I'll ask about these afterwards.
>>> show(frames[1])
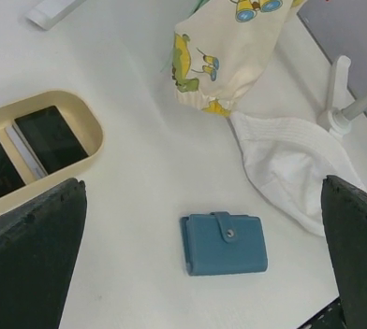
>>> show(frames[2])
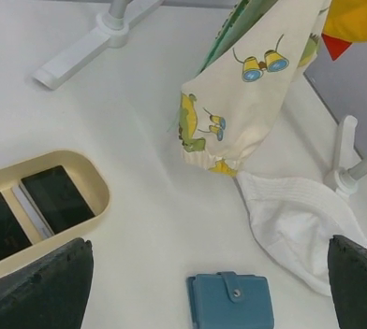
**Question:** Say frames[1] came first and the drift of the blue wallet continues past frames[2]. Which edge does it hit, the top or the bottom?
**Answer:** the bottom

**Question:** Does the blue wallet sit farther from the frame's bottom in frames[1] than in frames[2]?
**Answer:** yes

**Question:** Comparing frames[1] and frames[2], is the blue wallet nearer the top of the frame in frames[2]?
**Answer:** no

